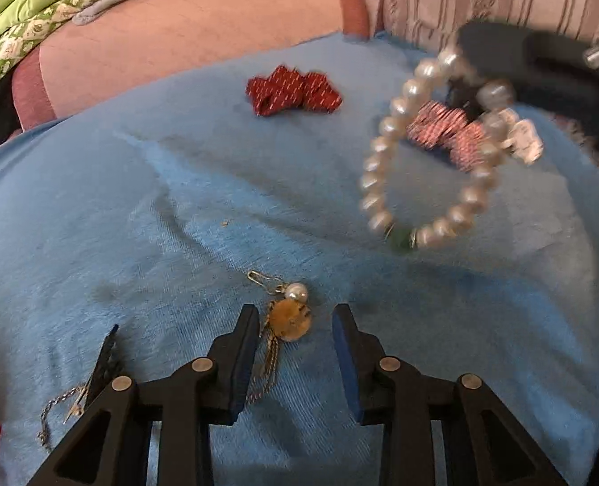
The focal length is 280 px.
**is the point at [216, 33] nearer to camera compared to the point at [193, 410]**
no

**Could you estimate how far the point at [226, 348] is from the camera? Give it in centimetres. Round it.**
9

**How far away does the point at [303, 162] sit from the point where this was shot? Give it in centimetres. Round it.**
20

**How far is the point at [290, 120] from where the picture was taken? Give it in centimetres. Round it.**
24

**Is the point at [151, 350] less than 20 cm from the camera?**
yes

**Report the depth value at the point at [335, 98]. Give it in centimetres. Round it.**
24

